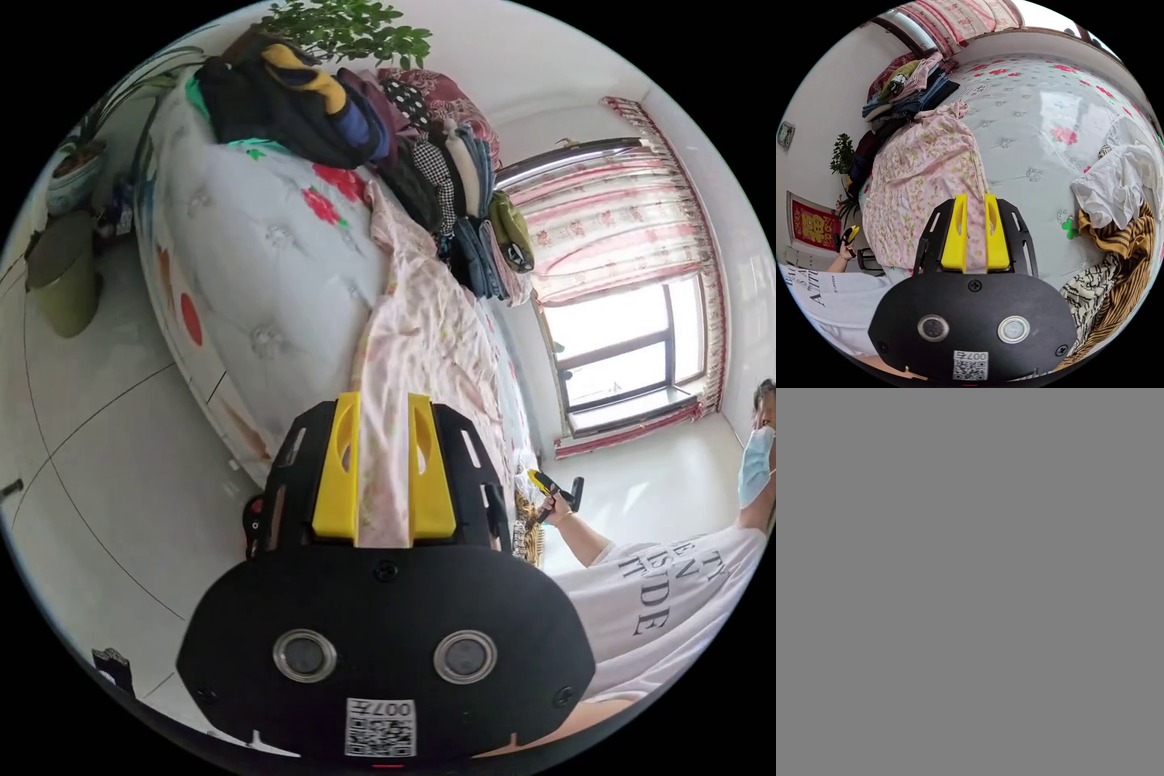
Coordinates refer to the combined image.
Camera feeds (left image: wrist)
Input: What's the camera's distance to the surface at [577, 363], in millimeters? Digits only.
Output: 1831
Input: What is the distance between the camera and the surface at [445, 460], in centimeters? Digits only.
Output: 8.2
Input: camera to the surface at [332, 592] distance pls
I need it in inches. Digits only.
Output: 1.6
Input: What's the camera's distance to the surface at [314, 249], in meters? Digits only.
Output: 0.223
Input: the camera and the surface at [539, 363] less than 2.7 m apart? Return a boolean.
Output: true
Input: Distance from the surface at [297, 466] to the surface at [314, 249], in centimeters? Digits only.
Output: 24.6
